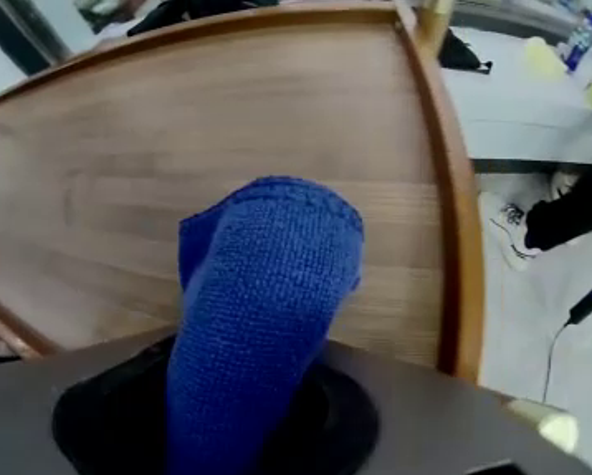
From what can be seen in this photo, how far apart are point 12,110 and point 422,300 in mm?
508

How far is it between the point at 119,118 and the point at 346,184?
7.08 inches

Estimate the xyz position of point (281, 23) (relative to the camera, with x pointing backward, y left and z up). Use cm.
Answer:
(-16.0, 0.1, 16.9)

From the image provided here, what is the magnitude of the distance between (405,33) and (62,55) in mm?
1276

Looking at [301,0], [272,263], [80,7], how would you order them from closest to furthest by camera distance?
1. [272,263]
2. [301,0]
3. [80,7]

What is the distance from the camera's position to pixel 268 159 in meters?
0.133

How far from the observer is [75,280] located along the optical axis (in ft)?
0.391

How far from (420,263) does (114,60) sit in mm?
314

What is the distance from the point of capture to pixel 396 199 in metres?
0.123

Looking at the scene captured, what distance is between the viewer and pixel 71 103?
6.47 inches

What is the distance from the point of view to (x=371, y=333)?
10.9 cm

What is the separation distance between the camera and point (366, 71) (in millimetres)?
144

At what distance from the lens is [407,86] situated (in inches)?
5.46

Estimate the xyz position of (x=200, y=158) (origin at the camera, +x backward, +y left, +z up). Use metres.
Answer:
(-0.136, 0.055, 0.048)

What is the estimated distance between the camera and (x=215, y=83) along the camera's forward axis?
5.95 inches

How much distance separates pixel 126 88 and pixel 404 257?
0.243 m

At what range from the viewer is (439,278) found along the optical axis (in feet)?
0.372

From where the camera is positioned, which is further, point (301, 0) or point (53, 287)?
point (301, 0)

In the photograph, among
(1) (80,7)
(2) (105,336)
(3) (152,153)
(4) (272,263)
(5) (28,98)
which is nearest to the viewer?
(4) (272,263)

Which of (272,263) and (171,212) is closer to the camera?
(272,263)

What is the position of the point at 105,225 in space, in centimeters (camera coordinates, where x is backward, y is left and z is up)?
(-12.8, 12.0, 0.4)

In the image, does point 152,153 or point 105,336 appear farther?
point 152,153

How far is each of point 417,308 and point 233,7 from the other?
0.669m
